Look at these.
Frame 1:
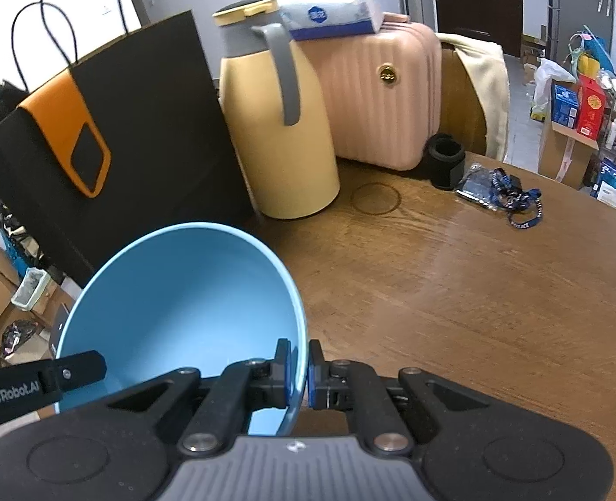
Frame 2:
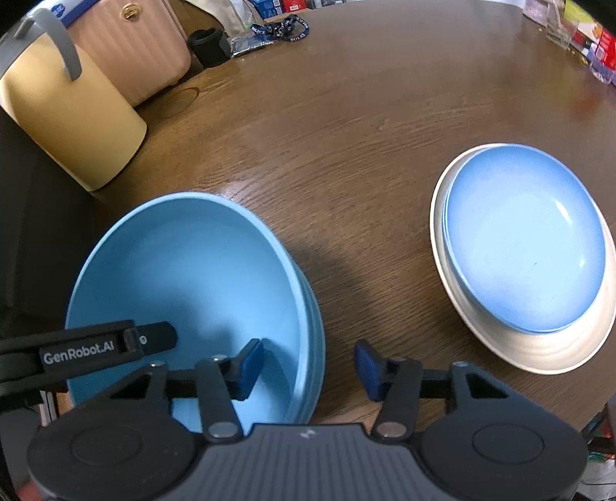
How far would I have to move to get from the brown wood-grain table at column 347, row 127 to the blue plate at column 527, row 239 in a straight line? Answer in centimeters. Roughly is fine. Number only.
20
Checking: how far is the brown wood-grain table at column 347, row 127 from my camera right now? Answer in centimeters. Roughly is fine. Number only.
27
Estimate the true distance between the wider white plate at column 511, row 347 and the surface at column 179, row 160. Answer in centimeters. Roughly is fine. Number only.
38
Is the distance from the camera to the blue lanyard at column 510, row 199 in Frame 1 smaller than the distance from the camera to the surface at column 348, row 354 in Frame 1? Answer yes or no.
No
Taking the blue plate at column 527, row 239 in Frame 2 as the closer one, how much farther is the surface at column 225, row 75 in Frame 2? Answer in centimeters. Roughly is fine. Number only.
18
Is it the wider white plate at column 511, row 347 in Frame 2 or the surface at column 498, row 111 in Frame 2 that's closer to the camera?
wider white plate at column 511, row 347 in Frame 2
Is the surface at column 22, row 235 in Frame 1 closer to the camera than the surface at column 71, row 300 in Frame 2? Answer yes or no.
No
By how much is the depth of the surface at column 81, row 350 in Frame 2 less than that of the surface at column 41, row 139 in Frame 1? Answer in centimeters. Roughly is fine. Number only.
9
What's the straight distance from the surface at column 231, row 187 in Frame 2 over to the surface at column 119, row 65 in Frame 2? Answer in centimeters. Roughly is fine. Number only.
34
